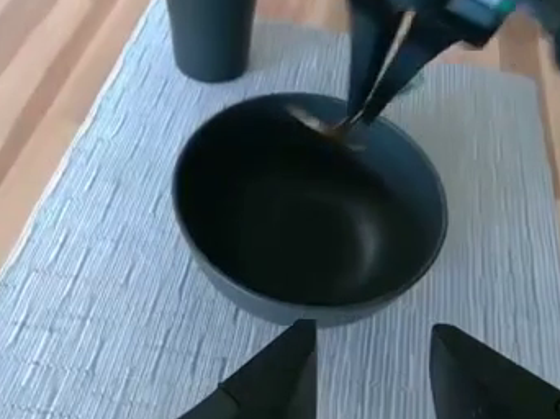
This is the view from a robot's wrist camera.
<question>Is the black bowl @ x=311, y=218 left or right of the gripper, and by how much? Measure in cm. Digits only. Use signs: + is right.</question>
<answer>-3</answer>
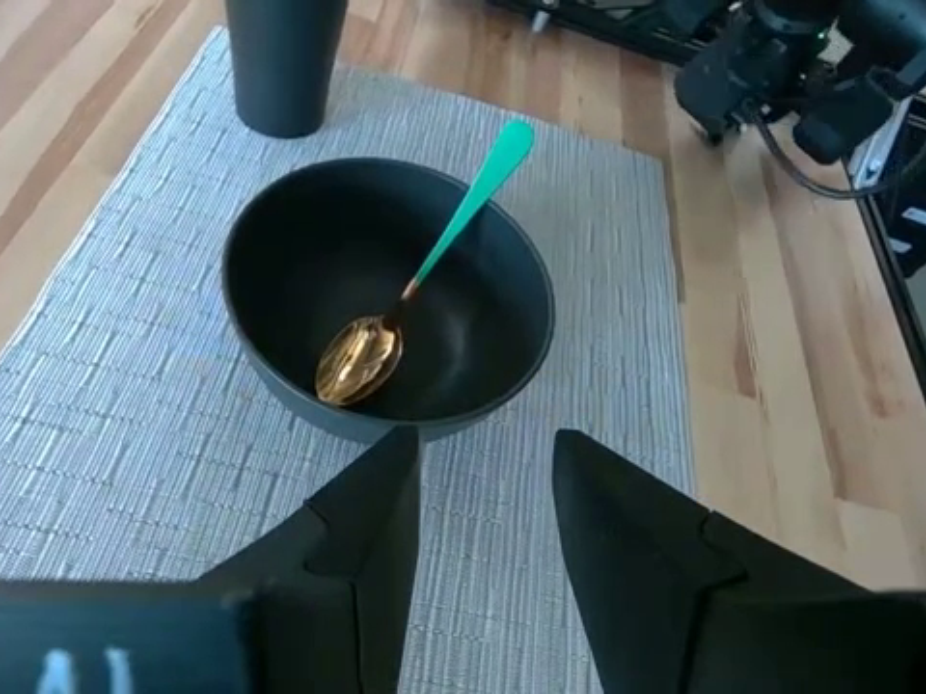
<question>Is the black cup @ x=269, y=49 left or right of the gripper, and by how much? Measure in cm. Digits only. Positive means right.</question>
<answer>-11</answer>
